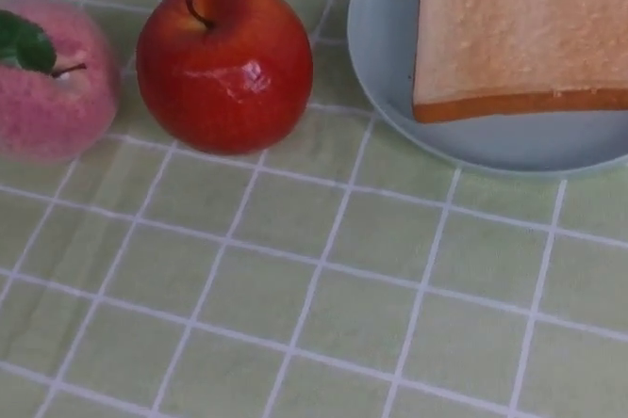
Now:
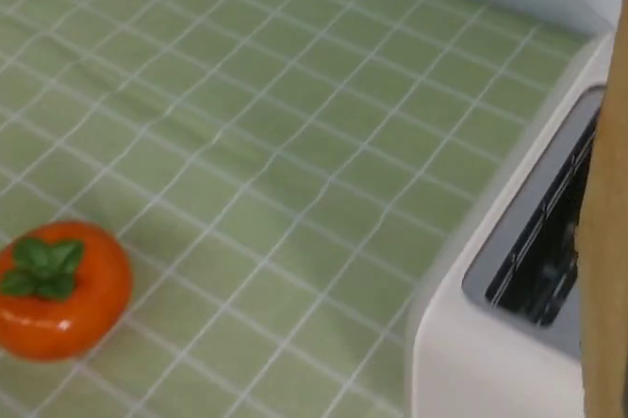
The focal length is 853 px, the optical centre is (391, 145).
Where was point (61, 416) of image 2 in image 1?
out of view
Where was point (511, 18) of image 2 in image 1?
out of view
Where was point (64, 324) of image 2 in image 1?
out of view
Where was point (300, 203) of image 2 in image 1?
out of view
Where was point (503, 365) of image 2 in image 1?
out of view
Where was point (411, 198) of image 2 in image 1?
out of view
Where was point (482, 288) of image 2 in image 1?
out of view
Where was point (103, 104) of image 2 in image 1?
out of view
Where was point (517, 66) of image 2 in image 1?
out of view
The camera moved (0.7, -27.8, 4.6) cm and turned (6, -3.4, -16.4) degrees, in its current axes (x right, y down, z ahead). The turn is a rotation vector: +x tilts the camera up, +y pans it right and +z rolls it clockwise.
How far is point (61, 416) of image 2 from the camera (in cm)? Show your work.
Same point in image 1: out of view, so can't triangulate
Depth by eye ≈ 51.2 cm
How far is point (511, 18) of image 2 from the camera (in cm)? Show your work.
Same point in image 1: out of view, so can't triangulate
Depth by eye ≈ 70.8 cm
